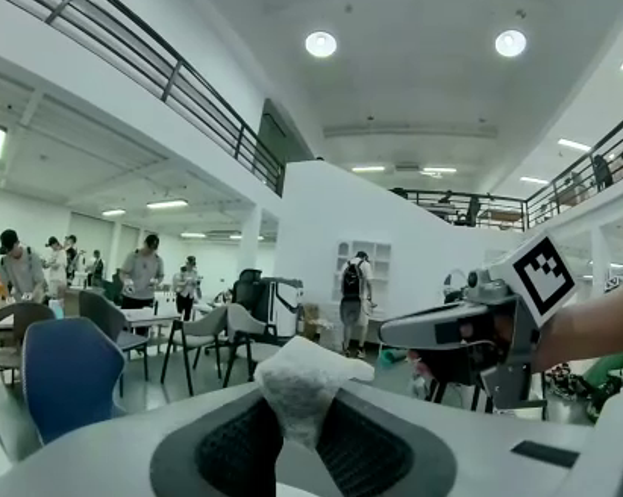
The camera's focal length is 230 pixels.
- depth at the spot at (185, 249): 8.08 m
- camera range to the spot at (228, 141): 3.71 m
- measured distance the spot at (361, 67) to the spot at (228, 141): 4.22 m
- straight-line distance the spot at (444, 134) to the spot at (185, 249): 10.28 m
- the spot at (209, 134) distance to camera: 3.38 m
